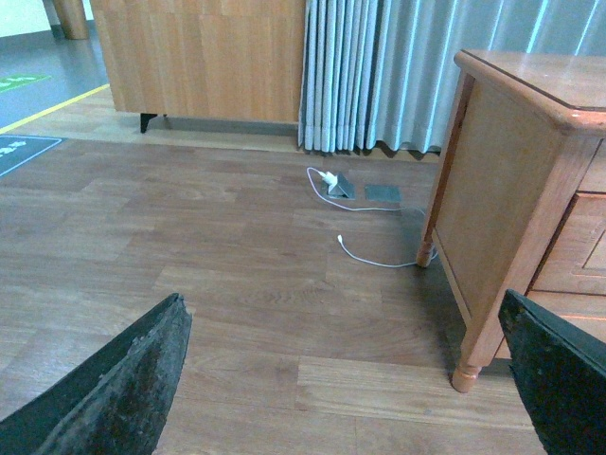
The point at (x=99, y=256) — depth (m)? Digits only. 0.986
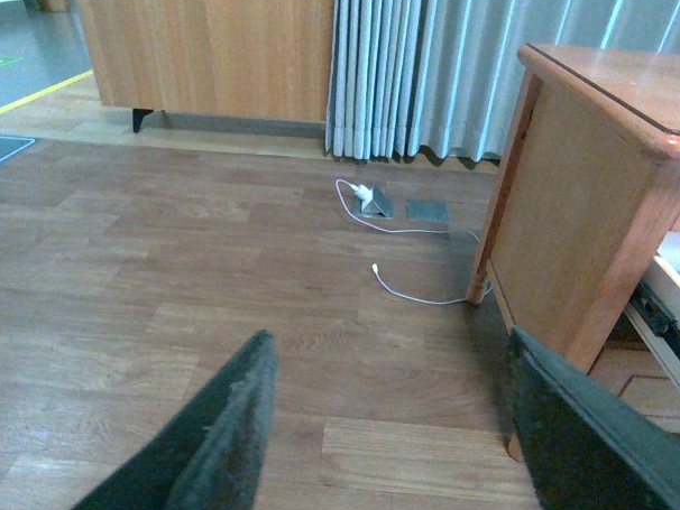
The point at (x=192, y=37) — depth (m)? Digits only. 1.504
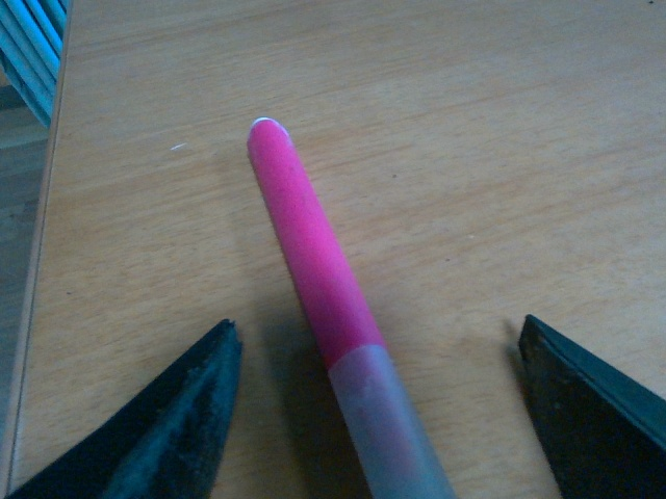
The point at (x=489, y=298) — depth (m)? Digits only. 0.112
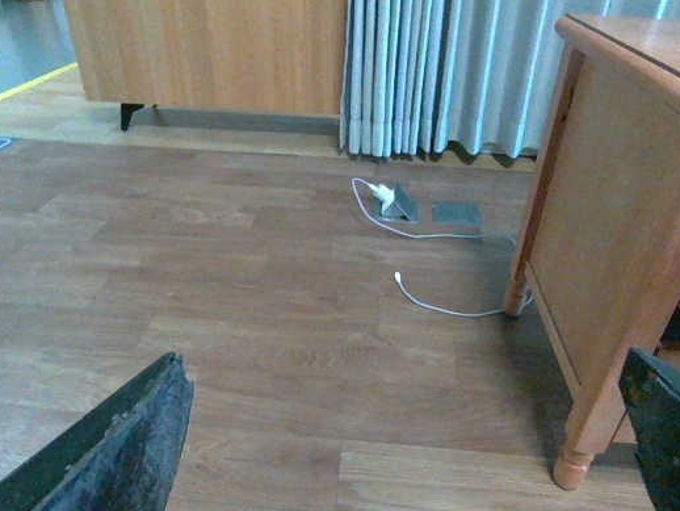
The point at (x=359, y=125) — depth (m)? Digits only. 1.560
